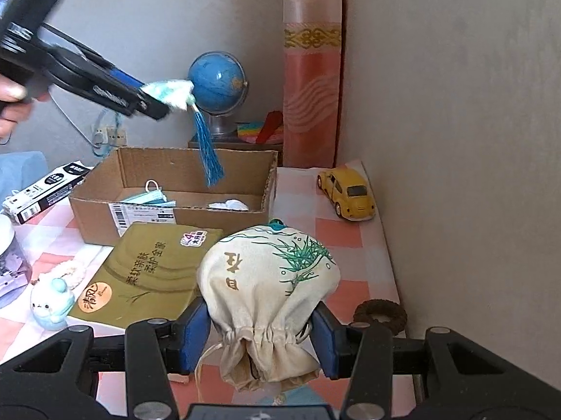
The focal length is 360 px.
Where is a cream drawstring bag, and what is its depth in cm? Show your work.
Location: (268, 294)
Edges: (213, 324), (329, 295)
Size in the image = sqrt((329 - 213)^2 + (324 - 295)^2) = 120 px
Real size ≈ 4.2 cm
Depth = focal length * real size / size in the image = 360 * 4.2 / 120 = 12.6 cm
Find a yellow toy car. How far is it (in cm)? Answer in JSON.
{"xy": [348, 192], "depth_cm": 43.9}
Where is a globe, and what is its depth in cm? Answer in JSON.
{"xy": [219, 83], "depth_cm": 108.6}
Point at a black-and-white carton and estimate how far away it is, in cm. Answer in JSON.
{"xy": [50, 190], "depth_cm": 49.9}
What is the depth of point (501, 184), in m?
0.167
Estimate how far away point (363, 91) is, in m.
0.599
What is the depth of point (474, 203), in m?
0.200
